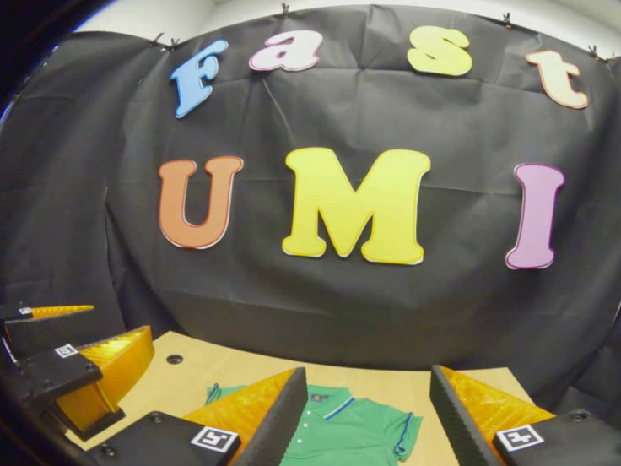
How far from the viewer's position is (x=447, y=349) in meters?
0.608

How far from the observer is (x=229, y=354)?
2.380 ft

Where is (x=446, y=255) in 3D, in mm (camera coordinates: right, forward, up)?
(321, 585, -57)

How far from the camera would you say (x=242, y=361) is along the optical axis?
68.9cm

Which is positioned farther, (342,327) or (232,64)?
(232,64)

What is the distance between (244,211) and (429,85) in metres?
0.679

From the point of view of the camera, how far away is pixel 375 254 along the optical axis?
64.0 cm

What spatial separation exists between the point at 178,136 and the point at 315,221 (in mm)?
601

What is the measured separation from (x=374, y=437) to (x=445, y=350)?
353mm

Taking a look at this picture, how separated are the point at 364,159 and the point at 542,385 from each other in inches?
38.50

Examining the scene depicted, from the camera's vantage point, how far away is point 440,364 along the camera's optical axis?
0.620m

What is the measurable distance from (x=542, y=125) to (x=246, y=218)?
927 mm

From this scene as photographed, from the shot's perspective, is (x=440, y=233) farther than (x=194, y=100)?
No

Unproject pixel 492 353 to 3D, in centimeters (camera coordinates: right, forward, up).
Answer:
(50.0, 57.1, -38.5)

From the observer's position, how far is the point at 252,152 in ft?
2.422

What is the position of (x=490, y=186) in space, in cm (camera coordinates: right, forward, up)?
(44.3, 56.7, 14.6)

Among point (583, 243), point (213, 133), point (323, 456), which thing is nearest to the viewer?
point (323, 456)

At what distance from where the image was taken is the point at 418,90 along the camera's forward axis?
25.77 inches

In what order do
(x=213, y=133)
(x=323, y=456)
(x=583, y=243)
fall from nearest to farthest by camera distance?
(x=323, y=456), (x=583, y=243), (x=213, y=133)

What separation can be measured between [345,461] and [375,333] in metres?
0.392

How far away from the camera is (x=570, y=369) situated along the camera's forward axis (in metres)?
0.459

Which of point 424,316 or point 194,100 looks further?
point 194,100

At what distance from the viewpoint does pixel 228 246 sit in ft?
2.439
